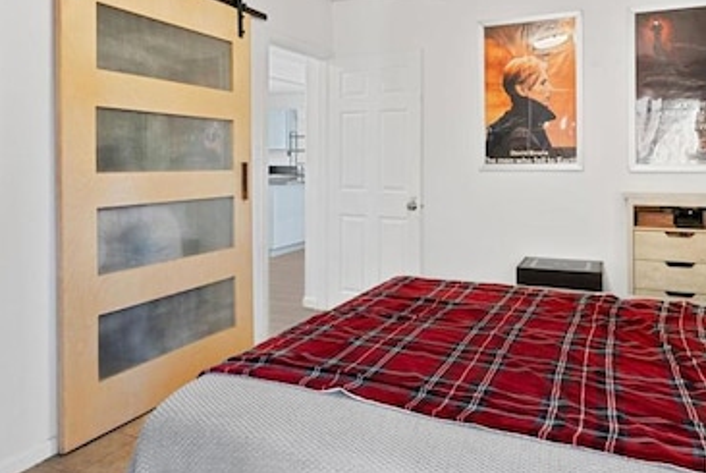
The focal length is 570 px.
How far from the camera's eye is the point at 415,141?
4.42 meters

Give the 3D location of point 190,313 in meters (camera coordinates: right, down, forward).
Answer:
(-0.91, 0.41, 3.30)

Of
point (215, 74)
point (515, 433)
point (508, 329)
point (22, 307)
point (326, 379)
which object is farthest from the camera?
point (215, 74)

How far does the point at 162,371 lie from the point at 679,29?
12.3 feet

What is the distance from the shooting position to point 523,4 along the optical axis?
3.93 m

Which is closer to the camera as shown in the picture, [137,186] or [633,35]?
[137,186]

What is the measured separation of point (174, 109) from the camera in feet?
10.0

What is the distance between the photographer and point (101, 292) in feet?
9.02

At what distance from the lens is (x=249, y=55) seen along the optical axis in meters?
3.58

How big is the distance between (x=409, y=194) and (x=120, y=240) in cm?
231

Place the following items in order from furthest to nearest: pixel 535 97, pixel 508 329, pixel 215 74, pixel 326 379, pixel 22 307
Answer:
pixel 535 97 → pixel 215 74 → pixel 22 307 → pixel 508 329 → pixel 326 379

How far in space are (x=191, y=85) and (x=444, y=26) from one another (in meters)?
2.08

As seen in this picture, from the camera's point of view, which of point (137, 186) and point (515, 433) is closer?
point (515, 433)

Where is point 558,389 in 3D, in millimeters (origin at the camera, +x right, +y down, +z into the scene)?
(550, 399, 1541)

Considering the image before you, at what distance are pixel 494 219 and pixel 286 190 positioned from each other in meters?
5.10

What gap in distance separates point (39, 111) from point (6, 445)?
53.8 inches

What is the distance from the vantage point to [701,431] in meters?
1.28

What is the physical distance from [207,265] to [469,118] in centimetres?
220

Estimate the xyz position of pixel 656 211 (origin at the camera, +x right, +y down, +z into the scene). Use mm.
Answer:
(1935, -166, 3510)

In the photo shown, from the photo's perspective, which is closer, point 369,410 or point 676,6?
point 369,410

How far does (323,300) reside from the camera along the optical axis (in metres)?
5.01

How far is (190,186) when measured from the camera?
3199 mm

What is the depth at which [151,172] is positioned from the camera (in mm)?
2970
